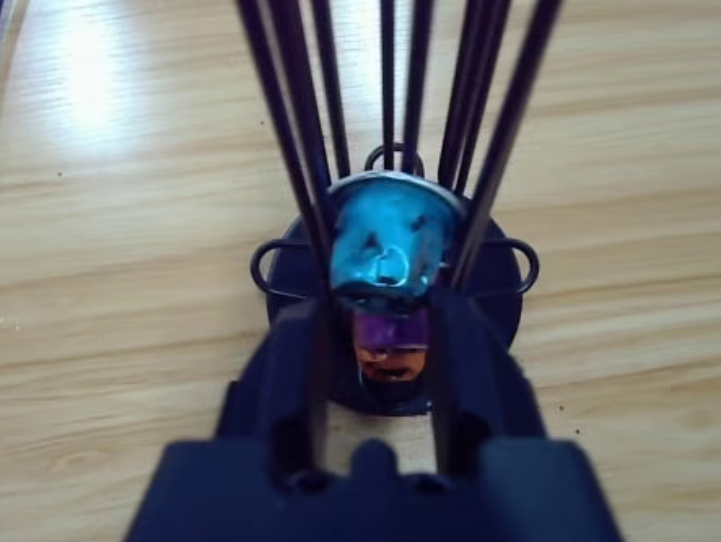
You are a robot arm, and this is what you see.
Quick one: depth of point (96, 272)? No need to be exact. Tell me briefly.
Point (96, 272) appears at a camera distance of 224 mm.
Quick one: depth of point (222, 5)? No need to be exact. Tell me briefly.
Point (222, 5) appears at a camera distance of 290 mm.
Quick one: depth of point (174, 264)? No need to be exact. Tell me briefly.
Point (174, 264) appears at a camera distance of 225 mm.
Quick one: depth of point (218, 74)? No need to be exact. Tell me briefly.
Point (218, 74) appears at a camera distance of 270 mm.
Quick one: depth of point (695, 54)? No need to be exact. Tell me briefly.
Point (695, 54) appears at a camera distance of 271 mm.
